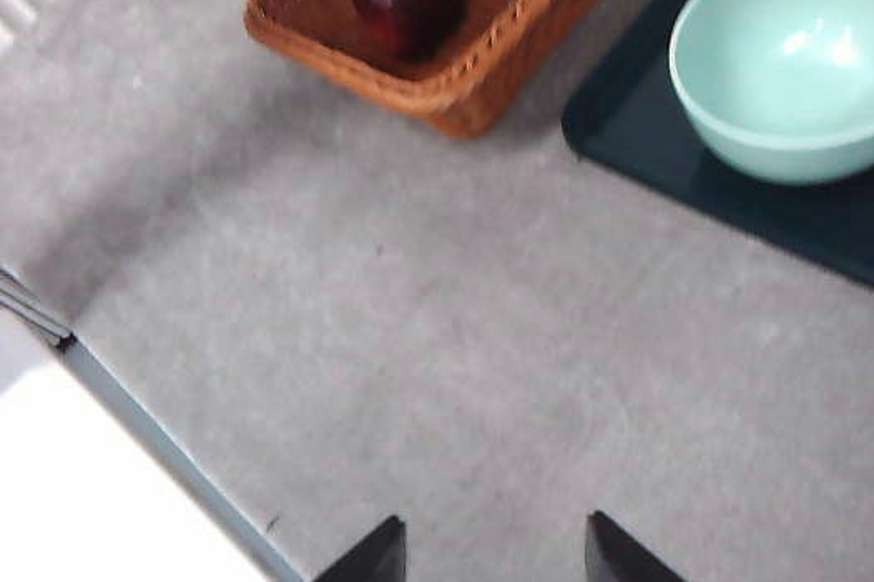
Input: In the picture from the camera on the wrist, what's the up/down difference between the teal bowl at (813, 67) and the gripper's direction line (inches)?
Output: Up 2.9 in
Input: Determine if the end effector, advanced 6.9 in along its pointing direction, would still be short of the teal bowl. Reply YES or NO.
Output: YES
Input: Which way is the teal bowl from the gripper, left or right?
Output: Right
